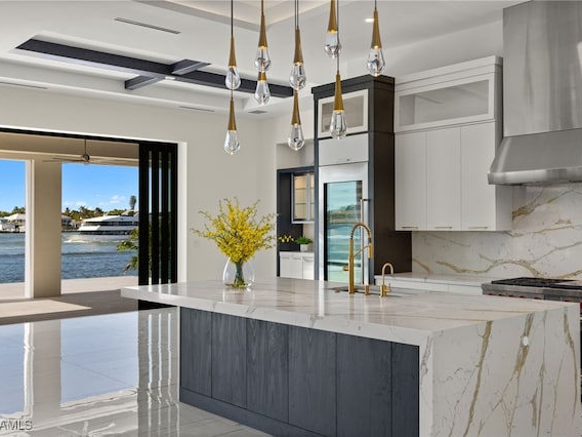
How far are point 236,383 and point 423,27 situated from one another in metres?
3.44

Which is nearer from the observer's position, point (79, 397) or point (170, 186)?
point (79, 397)

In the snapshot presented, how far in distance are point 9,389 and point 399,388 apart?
3.30 meters

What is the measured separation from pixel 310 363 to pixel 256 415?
0.62 metres

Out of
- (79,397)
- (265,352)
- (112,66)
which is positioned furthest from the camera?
(112,66)

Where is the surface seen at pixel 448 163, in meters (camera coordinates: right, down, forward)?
(1.40, -0.49, 5.43)

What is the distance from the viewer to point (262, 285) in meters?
4.17

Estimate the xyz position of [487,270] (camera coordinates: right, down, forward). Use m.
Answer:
(1.76, 0.46, 5.47)

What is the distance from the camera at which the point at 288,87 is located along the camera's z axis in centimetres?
812

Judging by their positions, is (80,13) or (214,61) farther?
(214,61)

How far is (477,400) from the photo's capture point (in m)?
2.66

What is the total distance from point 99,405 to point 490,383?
9.21 feet

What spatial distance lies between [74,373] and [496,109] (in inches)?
166

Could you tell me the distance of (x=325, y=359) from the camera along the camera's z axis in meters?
3.31

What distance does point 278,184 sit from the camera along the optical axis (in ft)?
31.6

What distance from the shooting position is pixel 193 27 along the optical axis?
515 cm

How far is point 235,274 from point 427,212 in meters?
2.31

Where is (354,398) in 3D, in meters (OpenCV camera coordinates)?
(0.33, 0.93, 3.15)

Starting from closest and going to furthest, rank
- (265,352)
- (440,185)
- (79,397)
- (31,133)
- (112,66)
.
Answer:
(265,352), (79,397), (440,185), (112,66), (31,133)

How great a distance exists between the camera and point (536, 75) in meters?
4.71

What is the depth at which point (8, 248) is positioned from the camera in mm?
15531

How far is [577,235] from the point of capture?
4867mm

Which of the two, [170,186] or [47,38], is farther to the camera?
[170,186]
